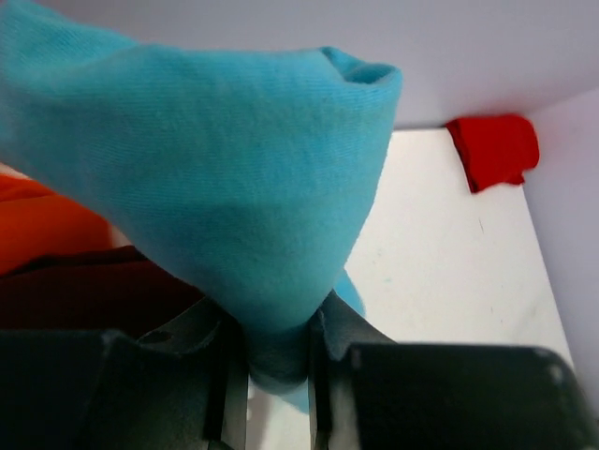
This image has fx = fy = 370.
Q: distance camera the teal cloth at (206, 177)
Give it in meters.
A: 0.069 m.
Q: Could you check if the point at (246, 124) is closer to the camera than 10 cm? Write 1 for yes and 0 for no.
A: 1
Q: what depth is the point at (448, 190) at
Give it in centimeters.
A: 55.4 cm.
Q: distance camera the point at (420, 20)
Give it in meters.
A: 0.232 m.
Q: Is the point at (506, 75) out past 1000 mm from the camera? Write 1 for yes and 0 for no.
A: 0
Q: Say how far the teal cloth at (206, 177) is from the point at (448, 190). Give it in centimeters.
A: 54.5 cm.
